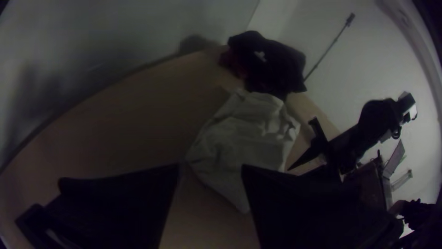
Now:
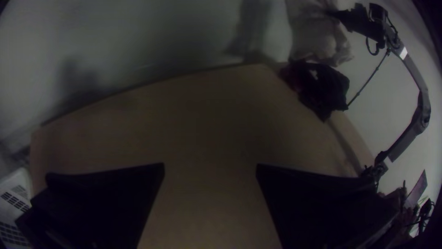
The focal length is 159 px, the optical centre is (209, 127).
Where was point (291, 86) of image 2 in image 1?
[235, 72]
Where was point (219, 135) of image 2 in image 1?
[145, 161]
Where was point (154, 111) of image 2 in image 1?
[74, 144]
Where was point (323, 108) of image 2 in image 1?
[276, 93]
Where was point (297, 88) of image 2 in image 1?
[242, 74]
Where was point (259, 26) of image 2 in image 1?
[193, 8]
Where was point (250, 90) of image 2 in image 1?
[181, 88]
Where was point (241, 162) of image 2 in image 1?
[175, 189]
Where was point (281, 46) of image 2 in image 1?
[223, 27]
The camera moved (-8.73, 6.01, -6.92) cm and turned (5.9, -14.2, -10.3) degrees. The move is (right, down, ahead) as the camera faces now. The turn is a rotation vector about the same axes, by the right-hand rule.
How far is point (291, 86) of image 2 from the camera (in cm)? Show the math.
In image 1: (235, 72)
Lens distortion: too large to triangulate
Depth ~ 58.8 cm
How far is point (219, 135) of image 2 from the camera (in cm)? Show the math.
In image 1: (145, 161)
Lens distortion: too large to triangulate
Depth ~ 37.5 cm
